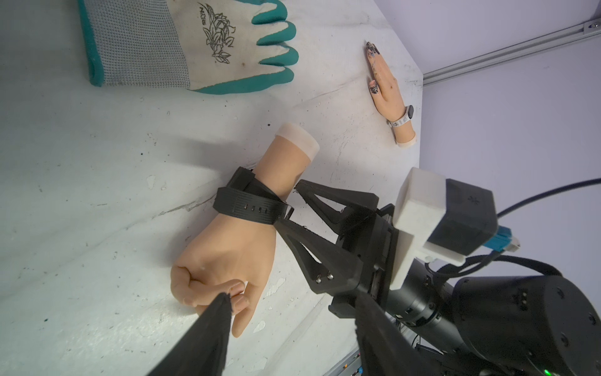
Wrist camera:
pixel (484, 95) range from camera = 66.5 cm
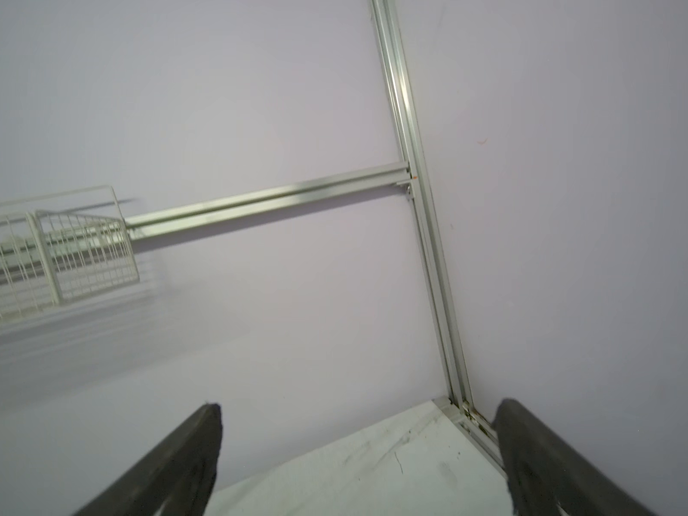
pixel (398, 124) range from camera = 49.3 cm
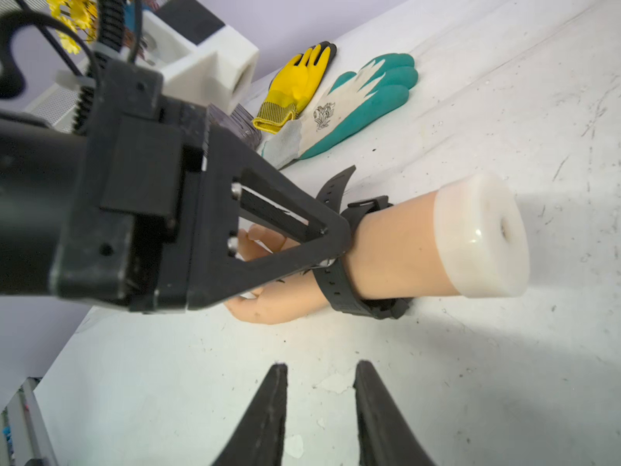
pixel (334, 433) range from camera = 15.8 cm
